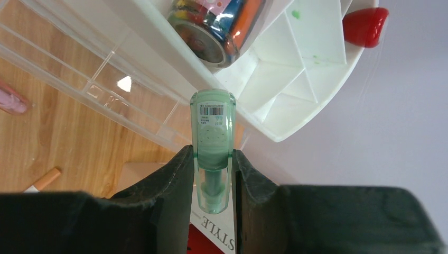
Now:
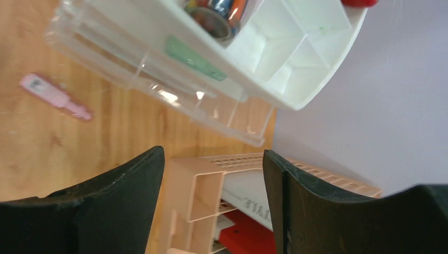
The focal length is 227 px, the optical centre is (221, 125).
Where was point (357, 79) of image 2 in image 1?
[330, 104]
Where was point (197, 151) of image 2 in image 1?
[158, 156]
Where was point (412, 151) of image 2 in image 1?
[369, 183]
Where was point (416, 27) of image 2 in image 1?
[391, 66]
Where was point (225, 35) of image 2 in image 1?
[218, 61]
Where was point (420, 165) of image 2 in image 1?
hidden
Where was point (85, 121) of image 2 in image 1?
[16, 114]
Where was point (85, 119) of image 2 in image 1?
[17, 111]
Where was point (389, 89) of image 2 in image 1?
[358, 120]
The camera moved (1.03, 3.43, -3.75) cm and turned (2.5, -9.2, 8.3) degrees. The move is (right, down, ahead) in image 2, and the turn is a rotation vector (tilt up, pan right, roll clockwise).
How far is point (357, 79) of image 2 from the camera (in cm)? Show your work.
Same point in image 1: (330, 104)
Lens distortion: small
Without the rotation = (330, 104) rotated by (-2.5, 9.2, -8.3) degrees = (374, 93)
Disparity in x = 374 - 357 = 17 px
Pixels from centre = 374 - 221 = 153 px
Depth = (focal length * move right - pixels from centre * move ahead) / disparity = (227 * 1.03 - 153 * (-3.75)) / 17 = (233.81 - (-573.75)) / 17 = 807.56 / 17 = 47.5 cm
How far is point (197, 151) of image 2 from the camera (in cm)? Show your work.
Same point in image 1: (158, 156)
Lens distortion: small
Without the rotation = (158, 156) rotated by (-2.5, 9.2, -8.3) degrees = (201, 171)
Disparity in y = 171 - 151 = 20 px
Pixels from centre = 171 - 125 = 46 px
Depth = (focal length * move down - pixels from centre * move ahead) / disparity = (227 * 3.43 - 46 * (-3.75)) / 20 = (778.61 - (-172.5)) / 20 = 951.11 / 20 = 47.6 cm
